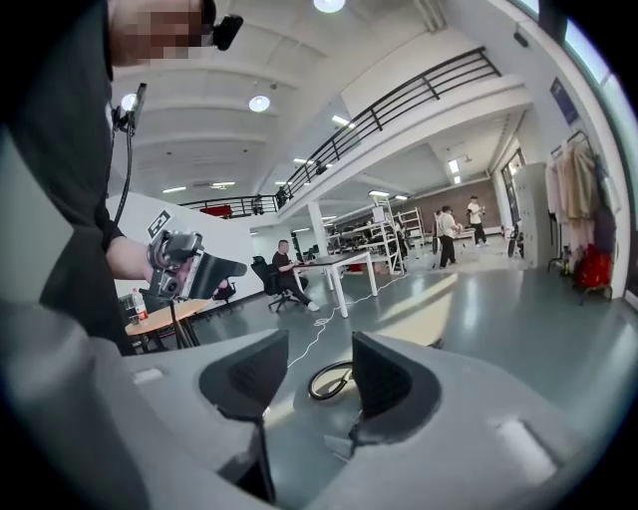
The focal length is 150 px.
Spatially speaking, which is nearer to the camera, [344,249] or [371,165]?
[371,165]

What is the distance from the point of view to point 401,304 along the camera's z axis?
5.555ft

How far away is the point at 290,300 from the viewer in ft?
8.935

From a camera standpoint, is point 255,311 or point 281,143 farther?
point 281,143

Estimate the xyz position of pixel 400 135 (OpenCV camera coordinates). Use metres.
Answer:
(1.361, -2.030, 2.033)

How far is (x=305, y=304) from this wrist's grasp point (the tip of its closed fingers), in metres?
2.344

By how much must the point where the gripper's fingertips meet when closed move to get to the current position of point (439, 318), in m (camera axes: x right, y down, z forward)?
(1.146, 0.580, 1.063)

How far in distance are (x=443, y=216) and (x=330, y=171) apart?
9.371 feet

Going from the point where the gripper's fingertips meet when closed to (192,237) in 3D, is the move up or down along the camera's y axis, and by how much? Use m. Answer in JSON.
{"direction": "up", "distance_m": 0.083}

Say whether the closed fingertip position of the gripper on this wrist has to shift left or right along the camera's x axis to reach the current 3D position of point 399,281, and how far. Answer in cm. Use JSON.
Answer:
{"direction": "right", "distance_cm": 138.6}

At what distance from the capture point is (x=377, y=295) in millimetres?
2181

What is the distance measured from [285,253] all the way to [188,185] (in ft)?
21.764

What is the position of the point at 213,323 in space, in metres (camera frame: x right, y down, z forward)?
(-2.167, 1.416, 2.486)

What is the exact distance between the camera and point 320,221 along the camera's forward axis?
4217mm

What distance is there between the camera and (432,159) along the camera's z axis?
329.5cm

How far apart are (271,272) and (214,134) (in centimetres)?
526.5

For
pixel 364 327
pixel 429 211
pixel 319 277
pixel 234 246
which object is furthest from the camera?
pixel 429 211

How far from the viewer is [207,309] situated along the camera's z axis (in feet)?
10.320

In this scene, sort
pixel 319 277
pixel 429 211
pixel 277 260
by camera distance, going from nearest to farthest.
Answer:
pixel 277 260 < pixel 319 277 < pixel 429 211

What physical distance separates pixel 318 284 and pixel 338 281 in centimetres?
201.5

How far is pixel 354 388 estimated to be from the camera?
2.480ft

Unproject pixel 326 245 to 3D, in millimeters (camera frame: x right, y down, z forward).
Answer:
(141, -213, 4225)

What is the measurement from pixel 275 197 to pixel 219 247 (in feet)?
10.810

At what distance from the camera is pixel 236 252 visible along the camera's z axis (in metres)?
3.732

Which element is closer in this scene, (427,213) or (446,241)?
(446,241)

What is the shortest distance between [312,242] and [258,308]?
5.252 m

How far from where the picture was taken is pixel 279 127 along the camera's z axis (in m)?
4.245
